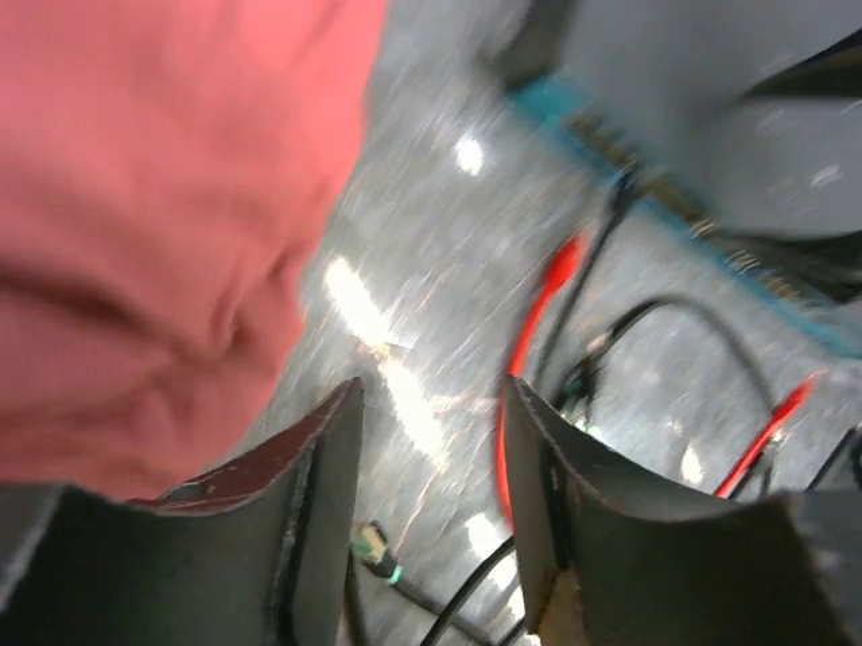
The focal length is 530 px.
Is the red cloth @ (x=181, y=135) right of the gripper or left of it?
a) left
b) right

a

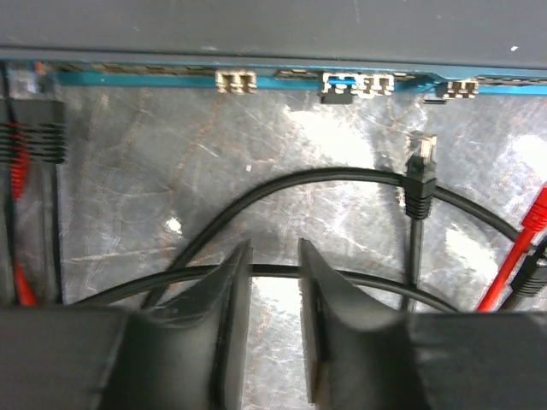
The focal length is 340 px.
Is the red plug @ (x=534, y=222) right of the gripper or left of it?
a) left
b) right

b

